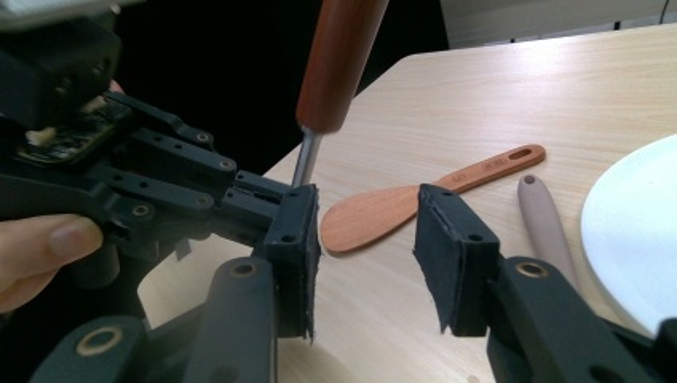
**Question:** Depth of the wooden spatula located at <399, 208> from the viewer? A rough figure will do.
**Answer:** 33 centimeters

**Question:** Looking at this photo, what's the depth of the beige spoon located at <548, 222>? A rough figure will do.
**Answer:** 24 centimeters

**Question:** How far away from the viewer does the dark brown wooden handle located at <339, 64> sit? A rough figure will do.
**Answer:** 11 centimeters

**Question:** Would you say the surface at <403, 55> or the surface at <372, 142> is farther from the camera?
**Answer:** The surface at <403, 55>

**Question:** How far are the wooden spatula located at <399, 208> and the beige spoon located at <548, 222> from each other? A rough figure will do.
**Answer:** 13 centimeters

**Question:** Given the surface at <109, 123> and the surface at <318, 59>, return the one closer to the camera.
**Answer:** The surface at <318, 59>

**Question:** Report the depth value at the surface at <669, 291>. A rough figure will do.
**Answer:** 18 centimeters

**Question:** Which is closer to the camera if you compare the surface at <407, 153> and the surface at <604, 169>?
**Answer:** The surface at <604, 169>

